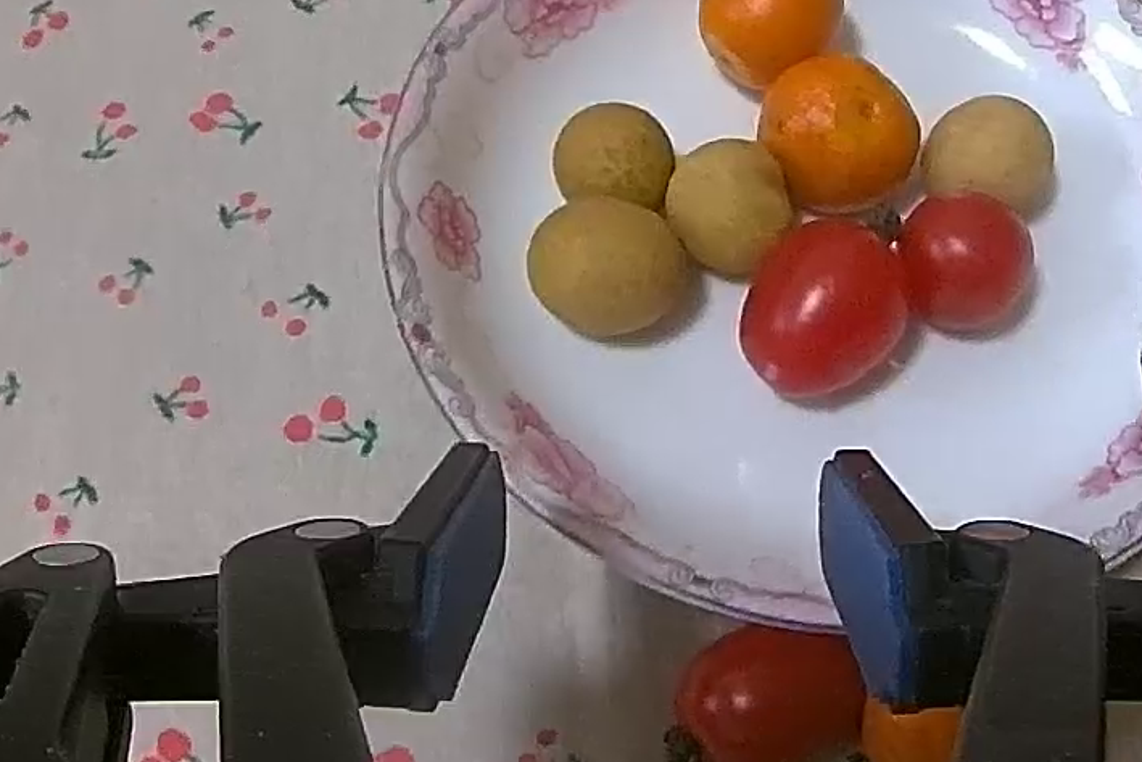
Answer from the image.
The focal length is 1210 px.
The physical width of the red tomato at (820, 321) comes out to 34 mm.
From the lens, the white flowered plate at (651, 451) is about 230 mm away.
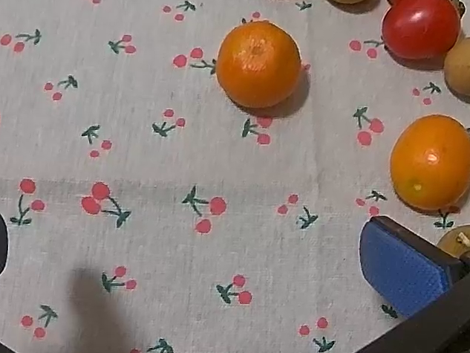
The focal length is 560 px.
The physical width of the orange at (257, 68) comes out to 33 mm.
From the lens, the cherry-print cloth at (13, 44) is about 246 mm away.
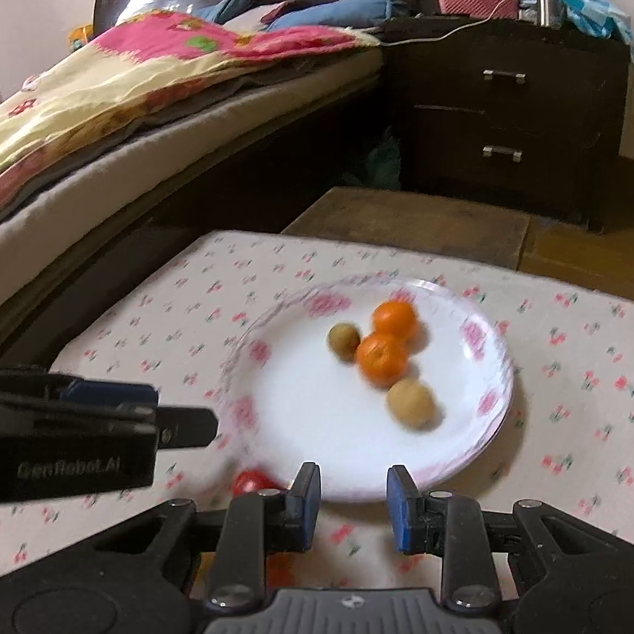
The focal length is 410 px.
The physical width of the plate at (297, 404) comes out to 181 mm.
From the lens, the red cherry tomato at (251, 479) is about 221 mm away.
